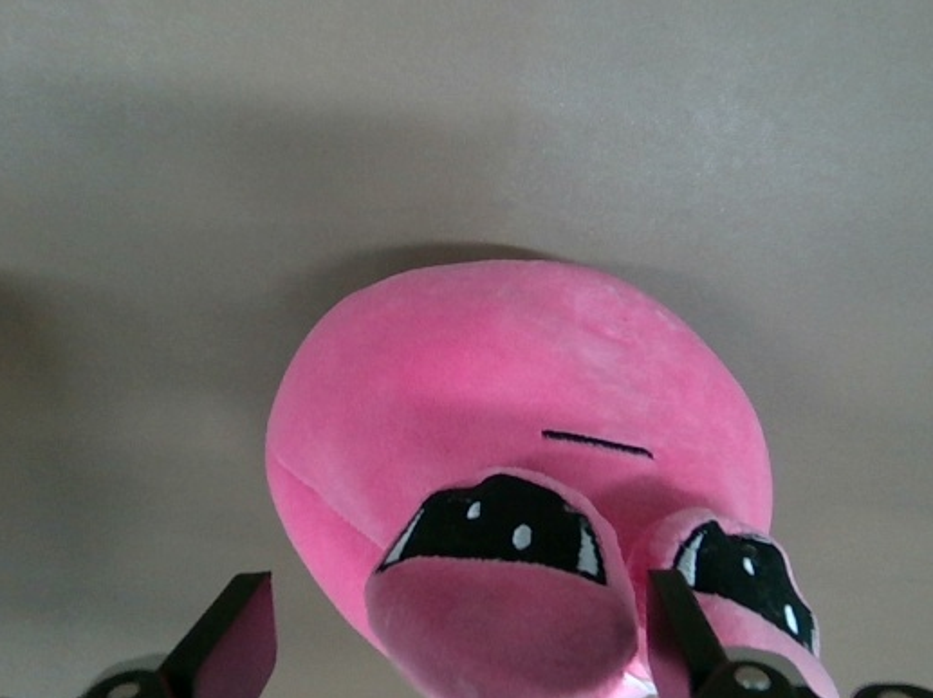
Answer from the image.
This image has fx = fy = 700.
Q: move needed by the fingertips to reach the toy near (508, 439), gripper frame
(Unit: millimeters) A rough figure will do.
A: 12 to the right / 28 up / 31 forward
